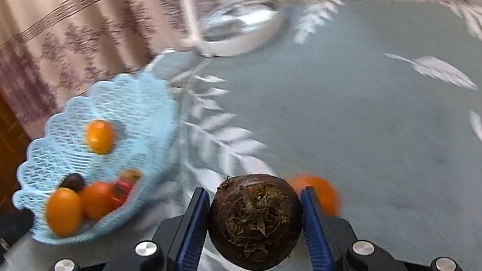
Would moving the gripper rightward in the image take it from the orange at (329, 200) toward the tangerine at (100, 133)?
no
Does the left half of the photo contain less or more of the tangerine at (100, 133) than the right half?
more
Is pulling the orange at (329, 200) to the left in the photo a way to move it away from the brown fruit at (255, 216)?
no
With +z pointing forward from the camera, does the orange at (329, 200) have the lesser z coordinate compared with the brown fruit at (255, 216)?
no
Is it true that the part of the blue basket at (138, 104) is anywhere but the right half of the image?
yes
